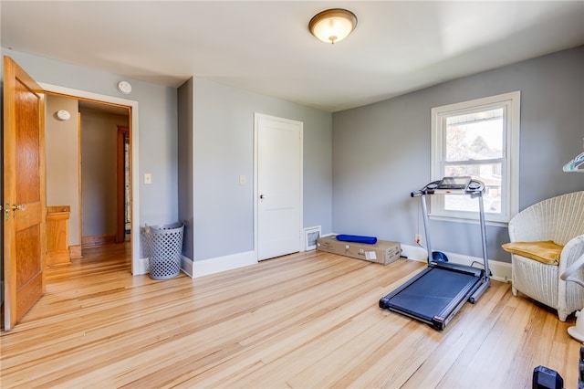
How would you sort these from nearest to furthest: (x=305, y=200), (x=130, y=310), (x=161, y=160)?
(x=130, y=310) → (x=161, y=160) → (x=305, y=200)

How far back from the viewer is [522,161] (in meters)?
2.77

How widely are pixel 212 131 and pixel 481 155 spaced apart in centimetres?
322

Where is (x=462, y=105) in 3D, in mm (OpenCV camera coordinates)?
(2054, -1074, 3178)

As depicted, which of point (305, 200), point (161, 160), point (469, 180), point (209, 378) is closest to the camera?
point (209, 378)

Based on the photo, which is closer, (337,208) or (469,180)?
(469,180)

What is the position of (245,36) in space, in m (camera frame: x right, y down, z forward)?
(-0.40, -1.35, 2.25)

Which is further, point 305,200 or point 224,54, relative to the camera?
point 305,200

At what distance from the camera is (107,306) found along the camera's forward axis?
2.33 m

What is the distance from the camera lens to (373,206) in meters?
4.14

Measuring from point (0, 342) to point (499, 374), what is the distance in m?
3.17

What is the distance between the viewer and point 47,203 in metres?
3.76

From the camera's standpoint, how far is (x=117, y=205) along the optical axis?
15.8 ft

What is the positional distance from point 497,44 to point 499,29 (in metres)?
0.28

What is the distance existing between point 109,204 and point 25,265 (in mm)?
2856

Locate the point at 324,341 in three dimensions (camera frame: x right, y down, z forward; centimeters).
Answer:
(22, 101, 182)

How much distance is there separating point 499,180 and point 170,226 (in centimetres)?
392

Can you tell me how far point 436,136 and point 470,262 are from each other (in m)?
1.62

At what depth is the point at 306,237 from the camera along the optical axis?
4324 mm

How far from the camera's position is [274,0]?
71.2 inches

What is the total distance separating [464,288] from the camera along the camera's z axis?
8.25 feet

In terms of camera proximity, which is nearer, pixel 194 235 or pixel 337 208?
pixel 194 235

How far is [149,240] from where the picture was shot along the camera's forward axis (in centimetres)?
298
